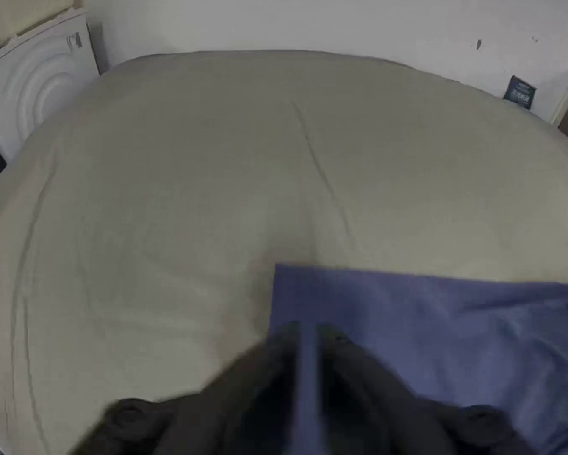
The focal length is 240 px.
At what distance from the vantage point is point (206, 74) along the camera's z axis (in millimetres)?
510

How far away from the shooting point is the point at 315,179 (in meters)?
0.26

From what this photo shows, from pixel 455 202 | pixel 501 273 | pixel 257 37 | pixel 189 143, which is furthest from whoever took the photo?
pixel 257 37

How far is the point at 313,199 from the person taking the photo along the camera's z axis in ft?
0.80

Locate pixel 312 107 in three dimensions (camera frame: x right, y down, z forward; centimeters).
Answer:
(4.5, -20.2, 37.2)

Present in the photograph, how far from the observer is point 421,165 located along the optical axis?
284 millimetres

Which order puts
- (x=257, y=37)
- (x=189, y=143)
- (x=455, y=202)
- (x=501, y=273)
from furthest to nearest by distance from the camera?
(x=257, y=37)
(x=189, y=143)
(x=455, y=202)
(x=501, y=273)

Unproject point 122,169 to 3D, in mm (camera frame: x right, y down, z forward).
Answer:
(-229, -79, 285)

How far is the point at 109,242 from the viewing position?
21.7 centimetres

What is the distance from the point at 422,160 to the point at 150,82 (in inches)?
26.19

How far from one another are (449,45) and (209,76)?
84.2 centimetres

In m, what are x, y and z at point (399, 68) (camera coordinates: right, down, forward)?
(0.365, -0.525, 0.615)

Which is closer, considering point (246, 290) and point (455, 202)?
point (246, 290)

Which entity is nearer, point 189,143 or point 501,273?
point 501,273

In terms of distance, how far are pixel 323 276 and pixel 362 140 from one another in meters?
0.22

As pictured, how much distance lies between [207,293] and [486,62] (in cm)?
115.9

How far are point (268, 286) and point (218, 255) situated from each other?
5.3 cm

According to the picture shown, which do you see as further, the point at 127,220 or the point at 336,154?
the point at 336,154

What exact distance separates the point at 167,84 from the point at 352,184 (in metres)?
0.53

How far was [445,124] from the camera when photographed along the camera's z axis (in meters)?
0.37

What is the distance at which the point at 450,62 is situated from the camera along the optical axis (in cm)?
61.6

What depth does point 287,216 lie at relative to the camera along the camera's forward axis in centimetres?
23.2

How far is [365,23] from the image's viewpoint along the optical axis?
59.9cm
